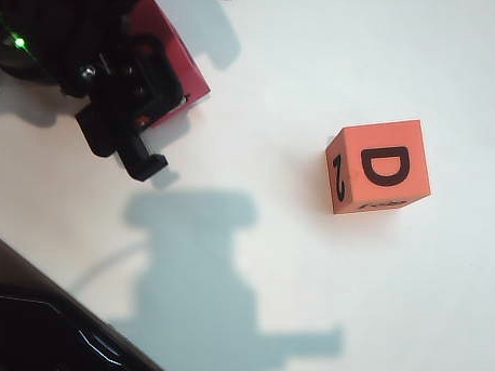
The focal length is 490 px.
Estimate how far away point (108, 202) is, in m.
0.356
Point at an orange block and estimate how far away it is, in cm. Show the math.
Position in the image: (377, 167)
Opposite edges: (329, 172), (424, 162)
Span in pixels = √((424 − 329)² + (172 − 162)²) = 96 px
Physical span ≈ 6.5 cm
Depth = focal length × physical span / span in pixels = 490 × 6.5 / 96 = 33.2 cm
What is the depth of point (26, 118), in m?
0.359
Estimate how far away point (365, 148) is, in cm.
31.9
